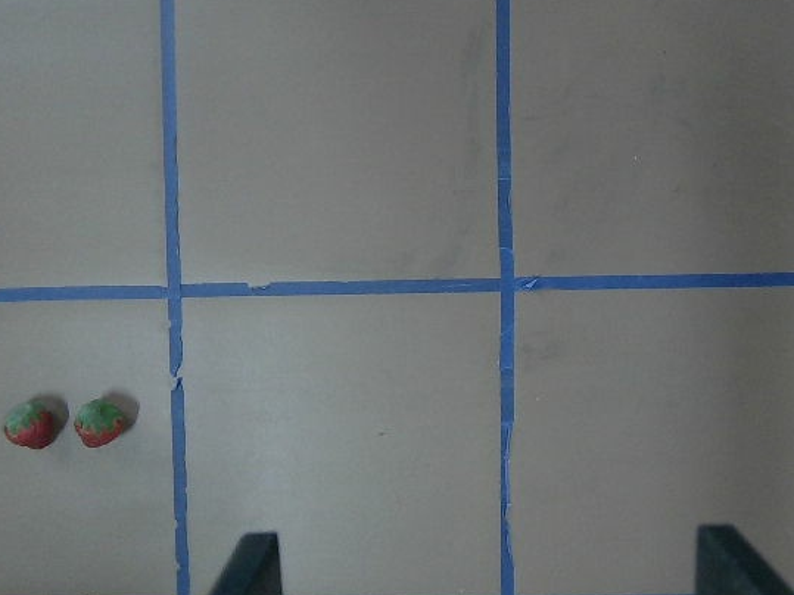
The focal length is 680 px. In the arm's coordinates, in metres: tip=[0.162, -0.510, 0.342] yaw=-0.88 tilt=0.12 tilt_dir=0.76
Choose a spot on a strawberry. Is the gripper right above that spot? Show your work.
Strawberry: pixel (28, 427)
Going straight down, the gripper lands at: (459, 382)
Gap right in the image ≈ -0.305 m
Gap up in the image ≈ -0.023 m
Image right, in the arm's axes = (cos(yaw), sin(yaw)) = (cos(-0.88), sin(-0.88)) = (0.637, -0.771)
Image up, in the arm's axes = (-sin(yaw), cos(yaw)) = (0.771, 0.637)
Move = gap right · image right + gap up · image up = -0.305 · (0.637, -0.771) + (-0.023) · (0.771, 0.637) = (-0.212, 0.221) m
Goal = tip + move = (0.162, -0.510) + (-0.212, 0.221) = (-0.050, -0.289) m
Length of the move = √((-0.212)² + 0.221²) = 0.306 m
Lined up (within 0.02 m)? 0.306 ≥ 0.02, so no
